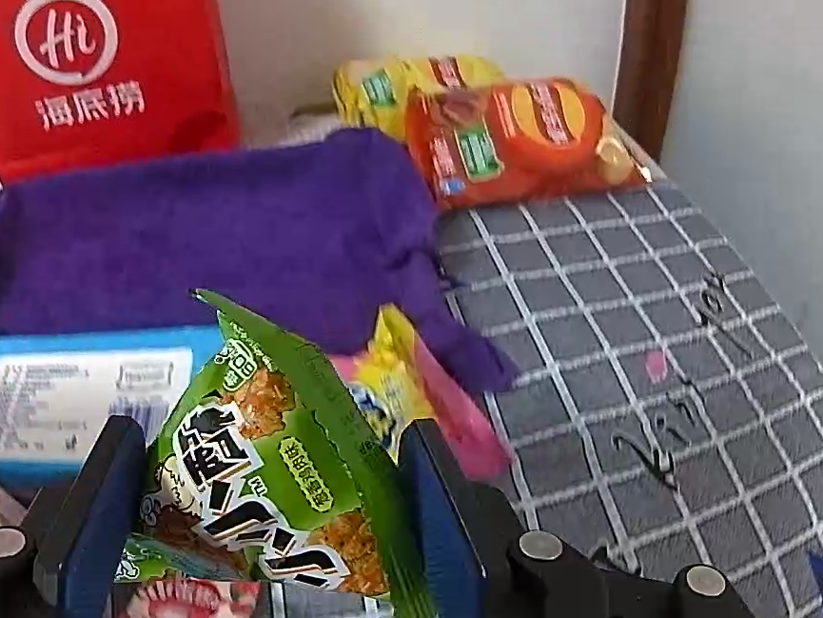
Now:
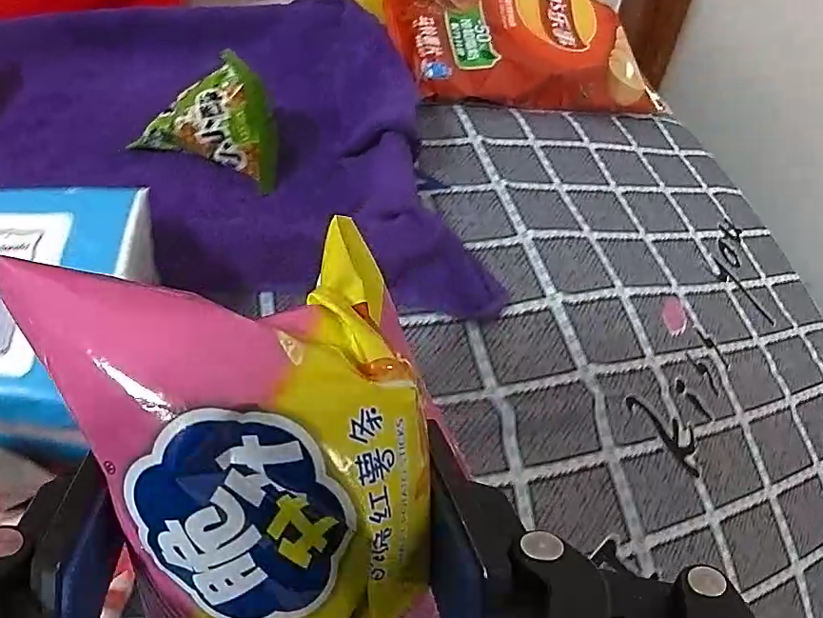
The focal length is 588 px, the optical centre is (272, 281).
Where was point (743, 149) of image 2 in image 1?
[740, 190]
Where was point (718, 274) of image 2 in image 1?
[700, 321]
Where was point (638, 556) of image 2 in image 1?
[625, 556]
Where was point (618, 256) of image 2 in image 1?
[609, 322]
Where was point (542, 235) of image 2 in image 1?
[544, 316]
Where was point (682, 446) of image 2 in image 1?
[662, 468]
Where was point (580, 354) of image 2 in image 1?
[574, 409]
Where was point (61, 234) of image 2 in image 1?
[186, 364]
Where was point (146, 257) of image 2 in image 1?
hidden
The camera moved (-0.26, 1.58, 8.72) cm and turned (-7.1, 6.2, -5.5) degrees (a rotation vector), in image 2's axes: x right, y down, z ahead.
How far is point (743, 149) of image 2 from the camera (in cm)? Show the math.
Same point in image 1: (740, 190)
Lens distortion: too large to triangulate
Depth: about 41.4 cm
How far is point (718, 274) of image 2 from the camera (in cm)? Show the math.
Same point in image 1: (700, 321)
Lens distortion: too large to triangulate
Depth: about 25.9 cm
